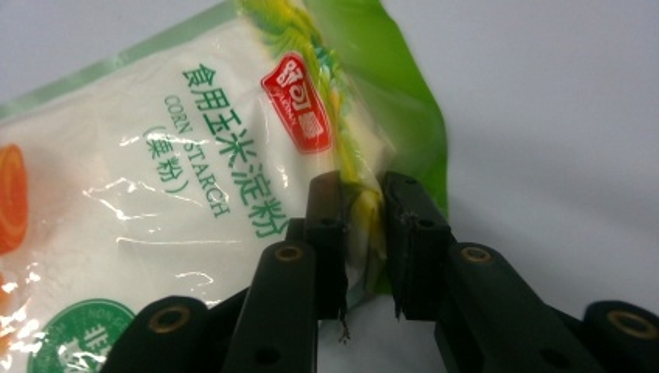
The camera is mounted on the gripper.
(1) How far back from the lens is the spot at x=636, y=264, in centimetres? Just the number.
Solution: 10.5
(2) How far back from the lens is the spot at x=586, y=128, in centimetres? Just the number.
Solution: 12.4
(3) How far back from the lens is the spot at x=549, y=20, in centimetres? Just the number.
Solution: 14.4
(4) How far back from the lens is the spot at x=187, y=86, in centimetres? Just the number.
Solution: 10.9
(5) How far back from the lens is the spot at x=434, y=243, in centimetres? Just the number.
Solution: 7.0
